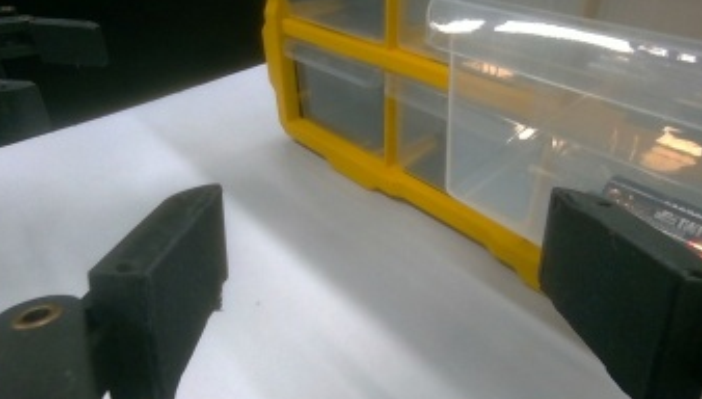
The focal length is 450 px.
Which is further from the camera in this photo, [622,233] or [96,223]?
[96,223]

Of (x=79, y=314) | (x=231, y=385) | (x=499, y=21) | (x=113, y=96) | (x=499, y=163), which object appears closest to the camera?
(x=79, y=314)

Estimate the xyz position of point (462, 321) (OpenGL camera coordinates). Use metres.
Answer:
(0.065, -0.072, -0.270)

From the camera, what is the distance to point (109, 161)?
0.425m

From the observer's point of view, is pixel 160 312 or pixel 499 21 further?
pixel 499 21

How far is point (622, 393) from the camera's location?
233 mm

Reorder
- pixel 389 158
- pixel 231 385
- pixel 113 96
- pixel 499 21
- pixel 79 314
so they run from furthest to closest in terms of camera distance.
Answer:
1. pixel 113 96
2. pixel 389 158
3. pixel 231 385
4. pixel 499 21
5. pixel 79 314

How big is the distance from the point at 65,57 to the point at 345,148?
0.212 meters

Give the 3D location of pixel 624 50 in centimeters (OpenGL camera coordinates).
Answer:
(5.8, 3.2, -9.6)

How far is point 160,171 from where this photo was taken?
16.05 inches

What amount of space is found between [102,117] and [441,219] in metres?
0.399

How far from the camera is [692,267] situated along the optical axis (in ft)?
0.223

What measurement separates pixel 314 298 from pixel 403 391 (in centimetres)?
8.0

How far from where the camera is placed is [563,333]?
26.2cm

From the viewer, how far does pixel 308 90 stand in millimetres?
405

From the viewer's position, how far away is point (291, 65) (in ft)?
1.306

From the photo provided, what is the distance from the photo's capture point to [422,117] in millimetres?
314

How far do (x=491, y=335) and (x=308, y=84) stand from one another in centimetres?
25.7

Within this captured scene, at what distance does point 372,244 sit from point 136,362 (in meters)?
0.261

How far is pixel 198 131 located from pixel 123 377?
42.4cm

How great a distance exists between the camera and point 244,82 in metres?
0.559

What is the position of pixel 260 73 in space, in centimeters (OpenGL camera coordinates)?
(-11.8, 16.3, -57.7)

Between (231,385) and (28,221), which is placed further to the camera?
(28,221)
